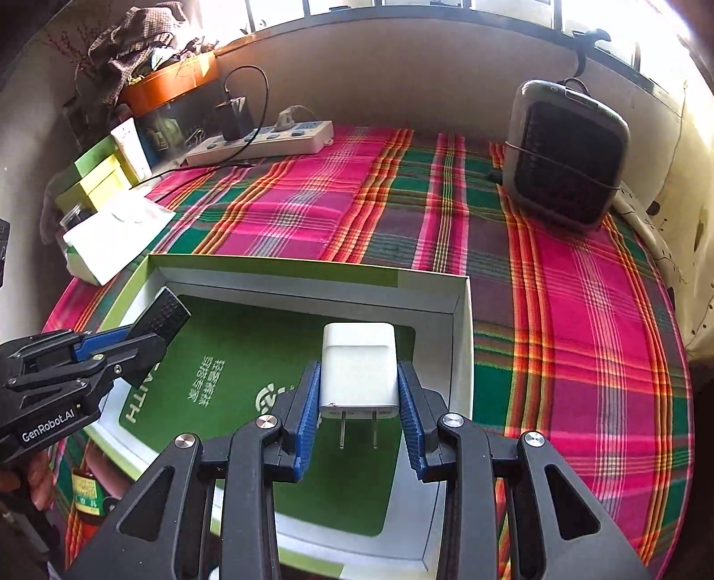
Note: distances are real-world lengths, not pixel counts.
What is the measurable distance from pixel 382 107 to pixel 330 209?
29.0 cm

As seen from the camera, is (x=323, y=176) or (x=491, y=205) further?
(x=323, y=176)

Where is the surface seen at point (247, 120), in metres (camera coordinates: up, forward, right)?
(0.274, 0.357, -0.175)

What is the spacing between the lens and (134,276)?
169 millimetres

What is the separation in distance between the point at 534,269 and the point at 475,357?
96mm

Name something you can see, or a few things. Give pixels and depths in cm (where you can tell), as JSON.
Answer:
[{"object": "small grey heater", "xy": [566, 156], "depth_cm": 16.5}, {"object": "white power strip", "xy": [264, 142], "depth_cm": 33.4}, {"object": "white plug adapter", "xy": [359, 369], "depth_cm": 10.7}, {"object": "black charger", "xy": [235, 118], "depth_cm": 33.1}, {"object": "small bottle", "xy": [89, 496]}]

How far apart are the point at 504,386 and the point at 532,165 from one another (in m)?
0.191

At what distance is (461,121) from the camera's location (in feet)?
1.166

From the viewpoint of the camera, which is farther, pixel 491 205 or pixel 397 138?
pixel 397 138

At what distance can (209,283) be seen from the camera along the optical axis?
0.191 metres

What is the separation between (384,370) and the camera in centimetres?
10.7

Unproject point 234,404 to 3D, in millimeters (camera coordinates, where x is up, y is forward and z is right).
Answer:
(-66, 138, -70)

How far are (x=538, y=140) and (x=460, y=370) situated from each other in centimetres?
20.6

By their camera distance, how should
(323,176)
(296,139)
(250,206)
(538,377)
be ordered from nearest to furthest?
1. (538,377)
2. (250,206)
3. (323,176)
4. (296,139)

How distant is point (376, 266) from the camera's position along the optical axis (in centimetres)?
14.6

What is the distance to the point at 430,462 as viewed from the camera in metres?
0.062

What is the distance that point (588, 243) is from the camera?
0.200 meters

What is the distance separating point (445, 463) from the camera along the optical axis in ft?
0.202
